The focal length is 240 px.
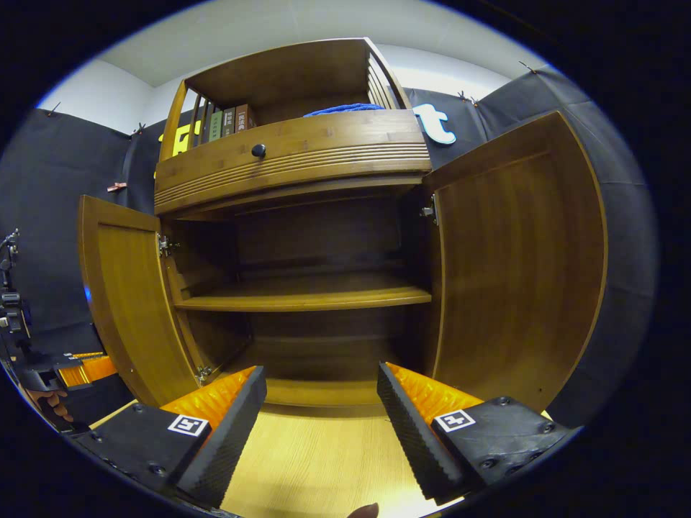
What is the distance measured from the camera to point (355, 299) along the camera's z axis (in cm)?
40.4

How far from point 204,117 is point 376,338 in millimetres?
1070

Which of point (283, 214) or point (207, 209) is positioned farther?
point (283, 214)

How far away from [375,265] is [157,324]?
626mm

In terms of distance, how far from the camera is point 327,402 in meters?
0.441

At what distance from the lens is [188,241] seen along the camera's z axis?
0.471 meters

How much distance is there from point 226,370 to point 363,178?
0.679m

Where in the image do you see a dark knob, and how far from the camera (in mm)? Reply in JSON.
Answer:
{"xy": [258, 150], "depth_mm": 328}

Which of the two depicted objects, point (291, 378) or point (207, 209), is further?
point (291, 378)

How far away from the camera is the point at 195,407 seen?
73 mm

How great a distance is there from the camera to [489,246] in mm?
215

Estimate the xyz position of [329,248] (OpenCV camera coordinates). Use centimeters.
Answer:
(-5.0, -3.7, 72.3)

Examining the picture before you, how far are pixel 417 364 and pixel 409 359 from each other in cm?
12.4

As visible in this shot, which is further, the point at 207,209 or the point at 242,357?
the point at 242,357

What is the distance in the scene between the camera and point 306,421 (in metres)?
0.447

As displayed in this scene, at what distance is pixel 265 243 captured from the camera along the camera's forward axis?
0.721 meters

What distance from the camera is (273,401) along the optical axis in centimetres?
43.4

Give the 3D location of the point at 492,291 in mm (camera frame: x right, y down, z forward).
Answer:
(162, 38, 214)

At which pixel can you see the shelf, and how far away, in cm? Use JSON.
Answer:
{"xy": [301, 296], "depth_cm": 44.4}
